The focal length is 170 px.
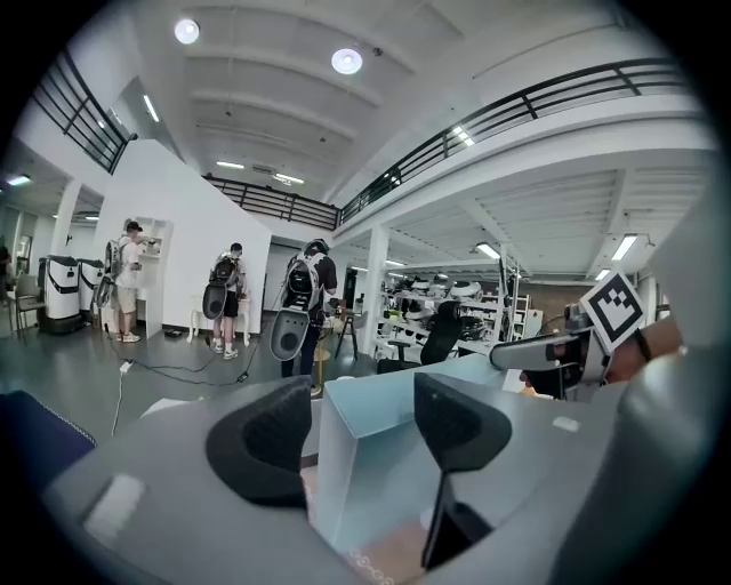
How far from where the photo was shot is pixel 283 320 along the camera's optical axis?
1.436 meters

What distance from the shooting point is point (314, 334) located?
154.0 centimetres

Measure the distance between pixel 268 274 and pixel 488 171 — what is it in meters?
5.478

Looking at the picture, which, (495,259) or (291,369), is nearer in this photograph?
(495,259)

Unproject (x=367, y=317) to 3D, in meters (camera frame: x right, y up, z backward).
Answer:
(0.032, -0.452, -2.948)

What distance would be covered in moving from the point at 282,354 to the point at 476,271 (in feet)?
7.620

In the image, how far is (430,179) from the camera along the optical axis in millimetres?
1877

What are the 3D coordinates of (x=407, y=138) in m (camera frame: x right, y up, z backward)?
(1.128, 4.113, -3.674)

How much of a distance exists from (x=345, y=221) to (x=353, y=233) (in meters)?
1.410

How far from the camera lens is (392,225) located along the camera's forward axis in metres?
2.941

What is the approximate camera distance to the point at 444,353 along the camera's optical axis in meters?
1.294

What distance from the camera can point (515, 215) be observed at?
207.1 cm

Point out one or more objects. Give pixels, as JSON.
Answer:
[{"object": "floor", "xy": [254, 392]}]

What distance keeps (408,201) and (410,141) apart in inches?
126.39

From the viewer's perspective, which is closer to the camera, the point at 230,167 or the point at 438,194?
the point at 438,194

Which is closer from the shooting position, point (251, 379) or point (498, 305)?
point (498, 305)

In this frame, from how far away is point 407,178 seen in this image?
117.09 inches

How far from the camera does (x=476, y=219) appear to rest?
7.178 feet
